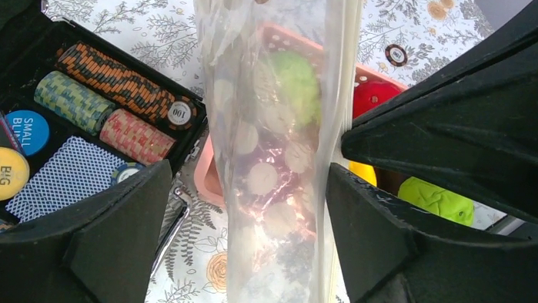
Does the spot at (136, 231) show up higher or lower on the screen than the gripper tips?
lower
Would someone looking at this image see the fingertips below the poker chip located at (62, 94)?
yes
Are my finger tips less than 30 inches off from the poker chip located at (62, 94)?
yes
